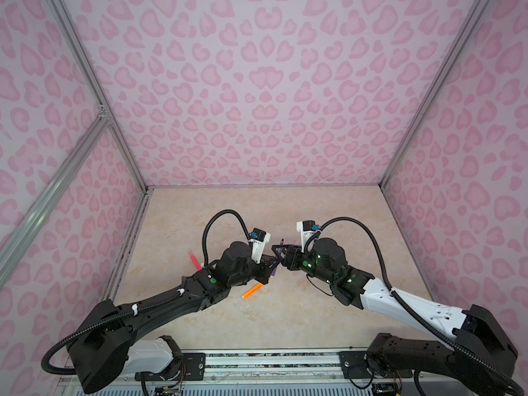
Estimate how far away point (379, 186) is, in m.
1.247
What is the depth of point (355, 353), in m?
0.769
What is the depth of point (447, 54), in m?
0.820
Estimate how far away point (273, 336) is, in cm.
80.8
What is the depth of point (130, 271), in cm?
95.8
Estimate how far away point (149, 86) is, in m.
0.900
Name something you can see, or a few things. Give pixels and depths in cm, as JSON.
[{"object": "aluminium base rail", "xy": [221, 366], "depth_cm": 76.2}]
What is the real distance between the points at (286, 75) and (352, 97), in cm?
26.6
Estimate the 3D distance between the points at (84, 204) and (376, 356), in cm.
100.3
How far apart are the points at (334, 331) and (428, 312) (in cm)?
41.1
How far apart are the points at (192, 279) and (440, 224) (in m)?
0.902
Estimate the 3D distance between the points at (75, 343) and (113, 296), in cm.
51.6
